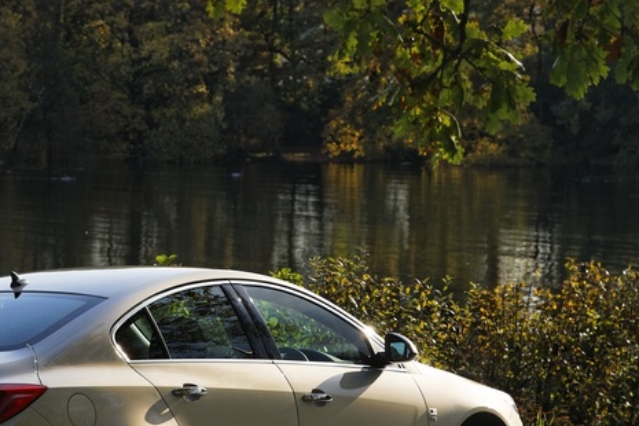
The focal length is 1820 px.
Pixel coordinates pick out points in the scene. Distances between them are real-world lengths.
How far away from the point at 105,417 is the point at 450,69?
6.11m

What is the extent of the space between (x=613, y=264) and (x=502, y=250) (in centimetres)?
412

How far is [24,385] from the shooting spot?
748 cm

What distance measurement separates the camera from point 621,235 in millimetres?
56385

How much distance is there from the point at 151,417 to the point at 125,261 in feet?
120

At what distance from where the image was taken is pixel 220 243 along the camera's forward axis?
4967cm

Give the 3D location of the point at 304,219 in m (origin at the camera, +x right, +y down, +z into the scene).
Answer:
(-0.50, 0.20, 59.99)

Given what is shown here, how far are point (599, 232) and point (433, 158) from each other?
144ft

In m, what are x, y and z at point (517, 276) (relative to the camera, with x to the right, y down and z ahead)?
(4.66, 1.51, 43.23)

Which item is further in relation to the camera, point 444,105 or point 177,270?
point 444,105

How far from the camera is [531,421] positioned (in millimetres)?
18289

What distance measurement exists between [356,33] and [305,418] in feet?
12.7

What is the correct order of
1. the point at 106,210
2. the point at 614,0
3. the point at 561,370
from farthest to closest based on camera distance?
1. the point at 106,210
2. the point at 561,370
3. the point at 614,0

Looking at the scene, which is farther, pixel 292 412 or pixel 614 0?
pixel 614 0

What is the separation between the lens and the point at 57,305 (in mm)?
8226

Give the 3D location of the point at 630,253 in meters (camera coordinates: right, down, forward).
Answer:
(8.48, 1.11, 50.29)

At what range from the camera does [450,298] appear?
20590mm

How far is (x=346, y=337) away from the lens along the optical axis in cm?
953

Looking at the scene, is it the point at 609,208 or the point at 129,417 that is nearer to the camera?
the point at 129,417

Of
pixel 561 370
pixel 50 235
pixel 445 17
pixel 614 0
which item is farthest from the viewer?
pixel 50 235

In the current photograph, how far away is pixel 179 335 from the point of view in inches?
334

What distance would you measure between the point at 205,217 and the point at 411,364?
162 ft

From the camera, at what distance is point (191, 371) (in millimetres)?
8319
